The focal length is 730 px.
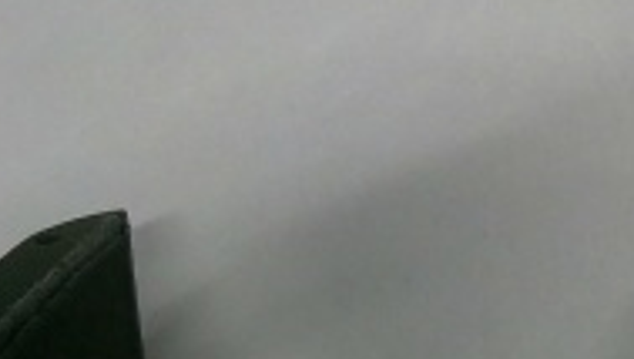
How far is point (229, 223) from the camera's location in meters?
0.12

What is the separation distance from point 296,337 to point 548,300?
0.04m

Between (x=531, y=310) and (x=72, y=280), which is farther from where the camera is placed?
(x=531, y=310)

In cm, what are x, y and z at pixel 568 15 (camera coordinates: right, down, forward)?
(4.5, -2.9, 12.7)

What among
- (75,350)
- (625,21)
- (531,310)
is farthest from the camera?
(625,21)

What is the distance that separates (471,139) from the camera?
4.63 inches

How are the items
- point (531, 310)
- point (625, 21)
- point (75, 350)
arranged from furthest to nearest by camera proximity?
point (625, 21)
point (531, 310)
point (75, 350)

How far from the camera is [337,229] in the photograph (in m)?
0.11

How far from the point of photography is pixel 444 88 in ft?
0.40

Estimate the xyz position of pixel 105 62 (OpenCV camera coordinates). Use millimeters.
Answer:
(-36, -20, 132)

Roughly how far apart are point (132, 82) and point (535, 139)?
69mm

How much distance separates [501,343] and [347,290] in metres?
0.02

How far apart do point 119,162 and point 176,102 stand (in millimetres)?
14

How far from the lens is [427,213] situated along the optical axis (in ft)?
0.37

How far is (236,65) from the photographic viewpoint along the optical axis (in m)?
0.13

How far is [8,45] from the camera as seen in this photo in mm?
136

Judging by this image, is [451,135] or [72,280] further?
[451,135]

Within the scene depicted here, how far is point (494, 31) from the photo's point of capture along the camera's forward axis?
0.13 metres

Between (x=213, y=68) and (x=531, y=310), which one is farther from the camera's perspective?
(x=213, y=68)

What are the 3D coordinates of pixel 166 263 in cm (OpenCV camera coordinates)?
(-2.2, 1.2, 11.0)

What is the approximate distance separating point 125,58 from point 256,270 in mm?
47

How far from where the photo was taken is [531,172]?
0.11 meters

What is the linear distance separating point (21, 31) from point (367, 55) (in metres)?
0.06
